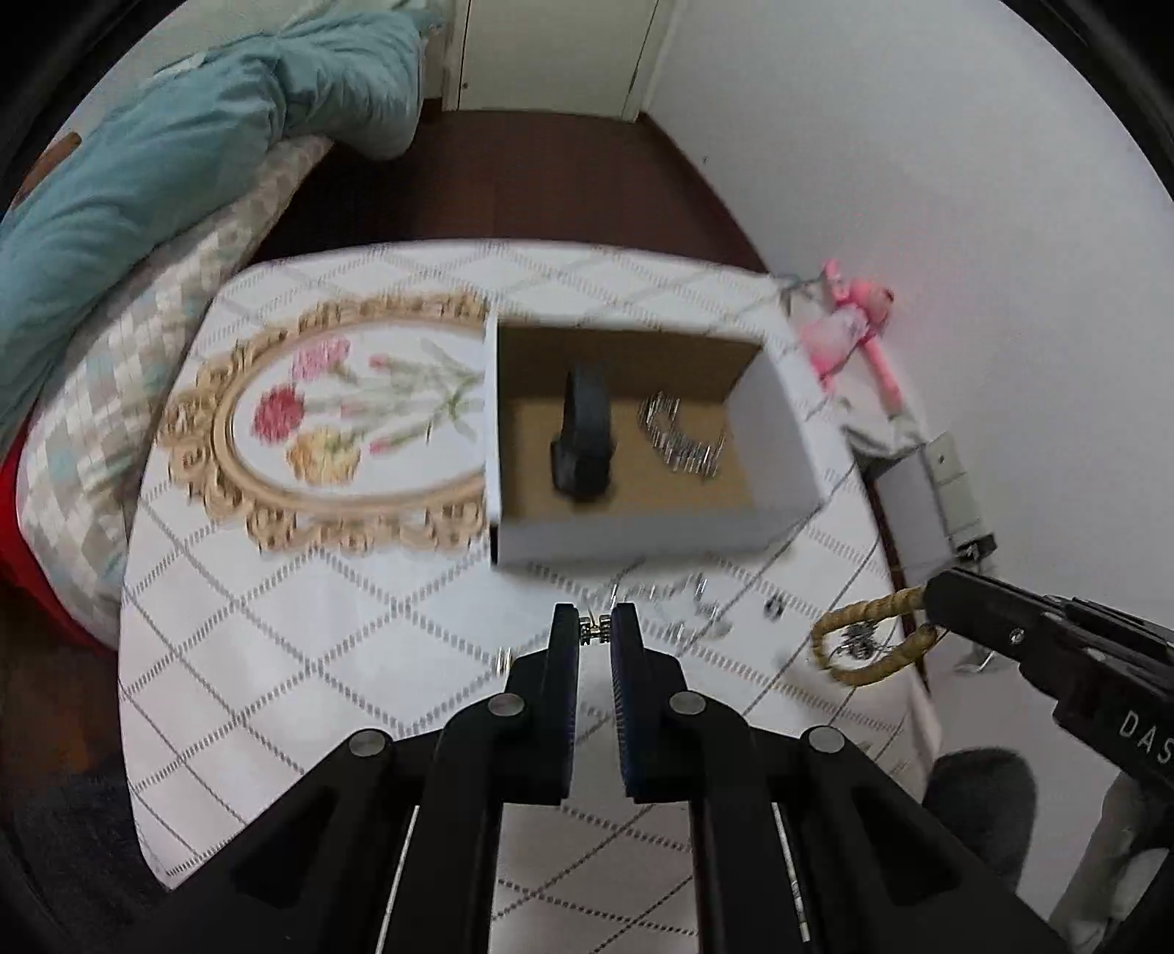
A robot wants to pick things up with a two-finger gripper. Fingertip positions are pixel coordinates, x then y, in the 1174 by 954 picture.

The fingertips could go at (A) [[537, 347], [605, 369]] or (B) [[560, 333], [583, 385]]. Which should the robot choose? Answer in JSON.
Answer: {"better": "B", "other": "finger_hits_object"}

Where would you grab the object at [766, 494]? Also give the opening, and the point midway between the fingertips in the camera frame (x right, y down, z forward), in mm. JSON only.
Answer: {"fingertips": [[615, 580], [626, 497]], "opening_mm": 45, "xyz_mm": [15, 19, 220]}

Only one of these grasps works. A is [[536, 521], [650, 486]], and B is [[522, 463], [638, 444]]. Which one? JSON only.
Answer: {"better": "B", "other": "slips"}

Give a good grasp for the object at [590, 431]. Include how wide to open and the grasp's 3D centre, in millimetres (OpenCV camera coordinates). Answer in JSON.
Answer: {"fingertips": [[543, 444], [617, 432]], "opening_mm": 45, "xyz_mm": [-5, -35, 255]}

